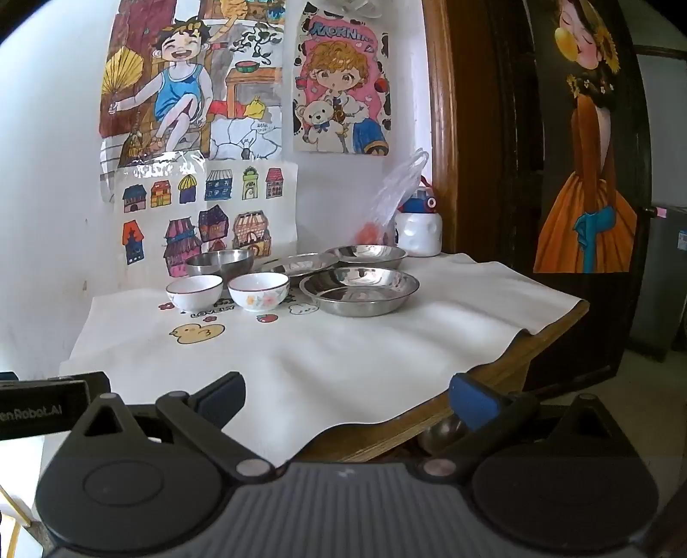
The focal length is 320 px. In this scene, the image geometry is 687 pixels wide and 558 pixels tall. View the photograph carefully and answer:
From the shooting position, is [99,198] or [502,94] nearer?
[99,198]

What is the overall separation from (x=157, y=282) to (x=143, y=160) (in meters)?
0.24

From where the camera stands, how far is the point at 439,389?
0.26m

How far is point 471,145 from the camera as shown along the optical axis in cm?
68.1

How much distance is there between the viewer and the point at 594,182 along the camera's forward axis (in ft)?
2.62

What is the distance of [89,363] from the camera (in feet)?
0.89

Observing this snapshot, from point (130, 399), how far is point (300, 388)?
15.8 cm

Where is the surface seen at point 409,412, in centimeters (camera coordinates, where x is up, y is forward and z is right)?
(-8.8, 23.3, 4.8)

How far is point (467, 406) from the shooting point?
0.10 meters

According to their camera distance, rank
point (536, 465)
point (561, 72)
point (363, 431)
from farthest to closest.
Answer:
point (561, 72) > point (363, 431) > point (536, 465)

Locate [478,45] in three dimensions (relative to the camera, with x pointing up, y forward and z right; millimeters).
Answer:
(686, 602, 355)

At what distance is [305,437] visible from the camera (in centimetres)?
20.4

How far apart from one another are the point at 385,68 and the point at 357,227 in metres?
0.43

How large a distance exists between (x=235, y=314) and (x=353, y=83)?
592 mm

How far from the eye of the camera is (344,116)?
64.4cm

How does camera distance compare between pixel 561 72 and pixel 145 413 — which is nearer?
pixel 145 413

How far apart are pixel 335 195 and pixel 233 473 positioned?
2.284 feet

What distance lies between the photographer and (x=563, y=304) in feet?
1.37

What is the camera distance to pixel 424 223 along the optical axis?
0.67 metres

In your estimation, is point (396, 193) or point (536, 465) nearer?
point (536, 465)

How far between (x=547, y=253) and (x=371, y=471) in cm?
105.1

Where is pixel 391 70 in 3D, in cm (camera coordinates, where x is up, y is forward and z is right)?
(58.9, 66.1, 11.4)

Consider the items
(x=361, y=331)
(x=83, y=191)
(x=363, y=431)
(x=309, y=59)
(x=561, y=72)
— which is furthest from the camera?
(x=561, y=72)
